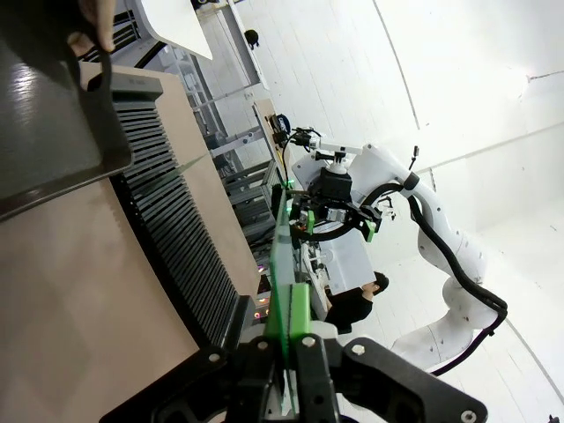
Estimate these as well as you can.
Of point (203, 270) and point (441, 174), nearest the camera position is point (203, 270).
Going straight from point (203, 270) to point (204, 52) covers 37 inches.
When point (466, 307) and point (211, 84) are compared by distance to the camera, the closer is point (466, 307).
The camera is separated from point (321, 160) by 23 inches.
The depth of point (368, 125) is 154 inches.
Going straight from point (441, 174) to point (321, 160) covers 162 inches.
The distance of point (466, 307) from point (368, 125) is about 143 inches.
